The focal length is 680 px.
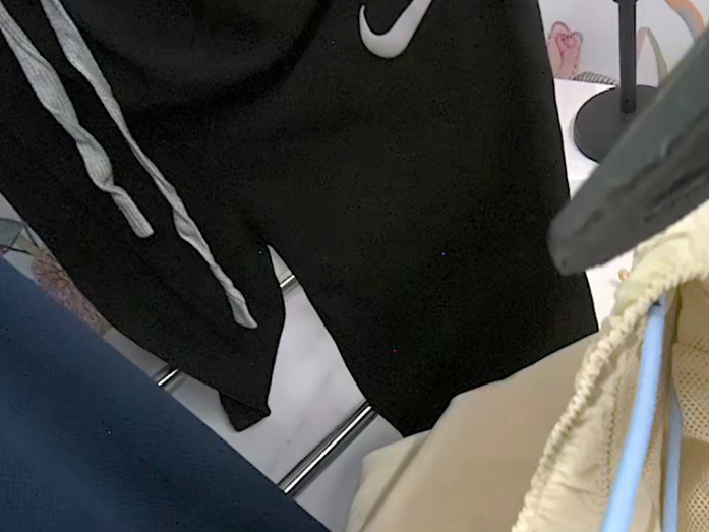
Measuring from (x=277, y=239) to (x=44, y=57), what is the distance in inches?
5.41

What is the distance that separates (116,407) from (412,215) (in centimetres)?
17.5

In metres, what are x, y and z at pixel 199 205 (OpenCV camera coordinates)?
(-0.081, -0.029, 0.443)

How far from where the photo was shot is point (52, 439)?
244 mm

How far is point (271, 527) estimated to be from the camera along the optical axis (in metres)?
0.315

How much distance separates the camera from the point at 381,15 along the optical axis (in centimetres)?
30.0

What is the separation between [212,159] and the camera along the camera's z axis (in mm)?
416

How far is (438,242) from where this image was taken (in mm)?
376

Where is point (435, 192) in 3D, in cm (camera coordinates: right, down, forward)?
(4.4, -3.3, 35.2)

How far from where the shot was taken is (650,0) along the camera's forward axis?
721 millimetres

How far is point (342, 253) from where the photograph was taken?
1.411ft

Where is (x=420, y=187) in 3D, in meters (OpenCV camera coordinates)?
(0.036, -0.036, 0.355)

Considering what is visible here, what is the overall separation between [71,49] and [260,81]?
0.282 feet

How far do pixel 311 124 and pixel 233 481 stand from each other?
16.6cm

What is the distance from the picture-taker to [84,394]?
248 millimetres

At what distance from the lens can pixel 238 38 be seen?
33.5 cm
